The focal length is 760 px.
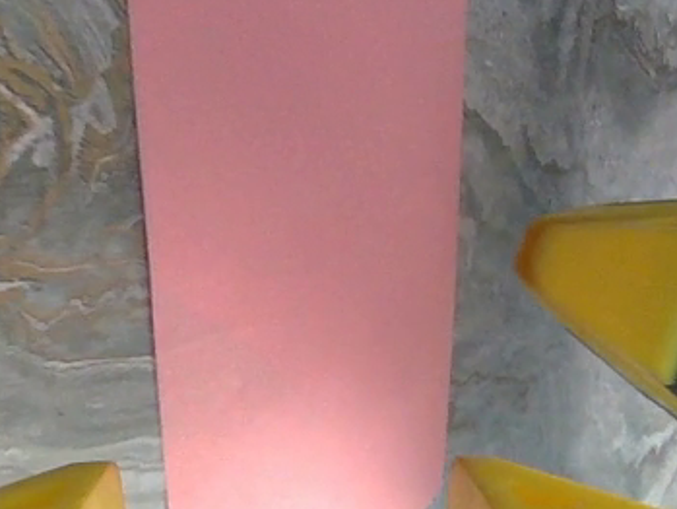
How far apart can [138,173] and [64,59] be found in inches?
0.95

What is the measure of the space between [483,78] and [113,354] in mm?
131

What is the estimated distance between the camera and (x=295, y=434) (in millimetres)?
182

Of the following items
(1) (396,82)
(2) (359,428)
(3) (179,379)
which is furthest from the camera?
(2) (359,428)

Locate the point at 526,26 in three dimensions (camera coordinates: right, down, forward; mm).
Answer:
(55, -67, 225)

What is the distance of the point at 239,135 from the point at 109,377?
52mm

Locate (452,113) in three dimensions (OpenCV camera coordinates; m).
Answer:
(0.030, -0.038, 0.204)

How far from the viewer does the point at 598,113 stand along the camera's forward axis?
0.920 feet

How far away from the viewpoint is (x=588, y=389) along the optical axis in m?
0.34

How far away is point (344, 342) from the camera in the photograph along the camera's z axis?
7.42 inches

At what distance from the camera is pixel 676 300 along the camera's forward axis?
16.7cm

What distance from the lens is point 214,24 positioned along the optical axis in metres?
0.14

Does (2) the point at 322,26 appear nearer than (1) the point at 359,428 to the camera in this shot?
Yes

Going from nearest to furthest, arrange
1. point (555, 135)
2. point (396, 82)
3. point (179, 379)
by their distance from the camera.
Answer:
point (179, 379) < point (396, 82) < point (555, 135)

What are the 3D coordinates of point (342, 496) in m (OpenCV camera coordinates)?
(0.001, 0.063, 0.204)

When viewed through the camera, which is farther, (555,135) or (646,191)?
(646,191)

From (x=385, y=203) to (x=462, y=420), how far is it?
93 millimetres

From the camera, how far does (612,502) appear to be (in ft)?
0.26

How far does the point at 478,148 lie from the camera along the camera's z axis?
0.22 meters

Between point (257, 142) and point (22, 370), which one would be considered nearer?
point (22, 370)

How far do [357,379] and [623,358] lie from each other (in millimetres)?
63

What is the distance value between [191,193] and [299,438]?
7.2 cm

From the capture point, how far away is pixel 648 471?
44.5cm
